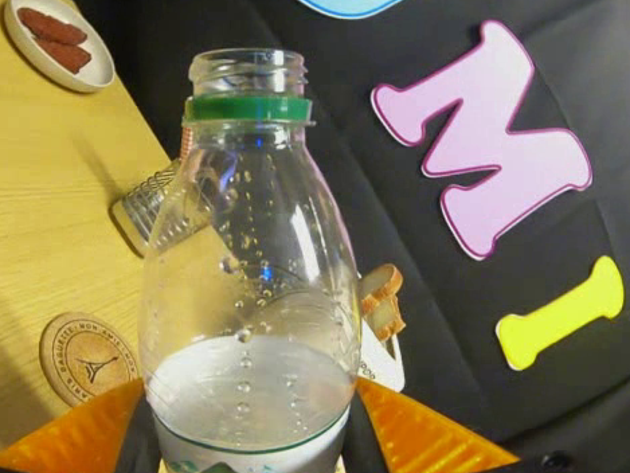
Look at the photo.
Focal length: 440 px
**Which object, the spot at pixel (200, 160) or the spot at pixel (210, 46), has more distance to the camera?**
I think the spot at pixel (210, 46).

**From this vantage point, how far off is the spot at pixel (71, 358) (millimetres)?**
I'd estimate 260 millimeters.

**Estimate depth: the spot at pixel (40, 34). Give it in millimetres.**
Estimated at 464 millimeters.

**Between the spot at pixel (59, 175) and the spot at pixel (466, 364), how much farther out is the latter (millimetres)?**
Roughly 353 millimeters.

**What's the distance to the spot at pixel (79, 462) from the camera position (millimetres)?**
Its depth is about 83 millimeters.

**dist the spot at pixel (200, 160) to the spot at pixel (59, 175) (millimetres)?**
Around 379 millimeters, point to point.

